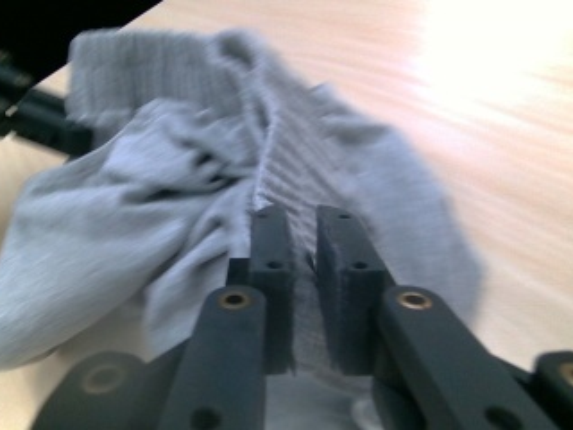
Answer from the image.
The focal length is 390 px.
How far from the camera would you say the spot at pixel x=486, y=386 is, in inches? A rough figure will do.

About 2 inches from the camera.

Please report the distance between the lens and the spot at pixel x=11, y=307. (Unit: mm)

I'd estimate 153 millimeters.

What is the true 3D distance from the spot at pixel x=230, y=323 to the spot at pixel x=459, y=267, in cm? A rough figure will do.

~13 centimeters

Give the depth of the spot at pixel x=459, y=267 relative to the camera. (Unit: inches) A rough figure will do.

I'd estimate 7 inches.

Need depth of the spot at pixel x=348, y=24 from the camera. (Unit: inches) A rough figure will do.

Around 13 inches.

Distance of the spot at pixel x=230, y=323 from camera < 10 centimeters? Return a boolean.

True

